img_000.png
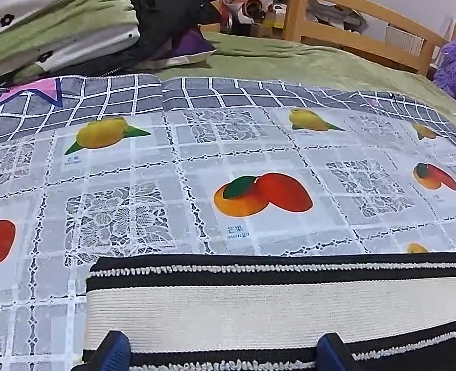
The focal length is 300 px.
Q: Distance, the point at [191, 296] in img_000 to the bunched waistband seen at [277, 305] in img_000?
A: roughly 3.5cm
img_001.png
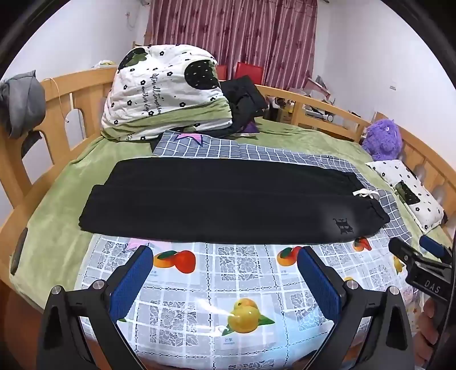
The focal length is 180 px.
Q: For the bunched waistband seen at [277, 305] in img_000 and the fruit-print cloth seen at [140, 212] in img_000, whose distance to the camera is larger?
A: The fruit-print cloth is more distant.
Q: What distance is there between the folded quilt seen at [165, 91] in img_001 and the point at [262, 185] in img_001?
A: 56.4cm or so.
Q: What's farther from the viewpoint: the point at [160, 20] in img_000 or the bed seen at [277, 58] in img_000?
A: The bed seen at [277, 58] in img_000 is more distant.
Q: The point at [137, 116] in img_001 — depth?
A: 66.4cm.
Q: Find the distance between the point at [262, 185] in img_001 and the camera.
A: I'd estimate 51.1cm.
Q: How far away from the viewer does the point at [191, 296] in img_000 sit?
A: It's roughly 11.2cm from the lens.
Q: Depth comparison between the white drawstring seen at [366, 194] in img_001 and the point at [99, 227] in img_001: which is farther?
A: Farther: the white drawstring seen at [366, 194] in img_001
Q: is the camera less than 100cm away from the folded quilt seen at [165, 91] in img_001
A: yes
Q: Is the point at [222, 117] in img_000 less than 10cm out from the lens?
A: no
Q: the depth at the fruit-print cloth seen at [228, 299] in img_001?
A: About 26.4cm.
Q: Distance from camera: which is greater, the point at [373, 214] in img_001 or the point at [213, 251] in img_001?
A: The more distant is the point at [373, 214] in img_001.
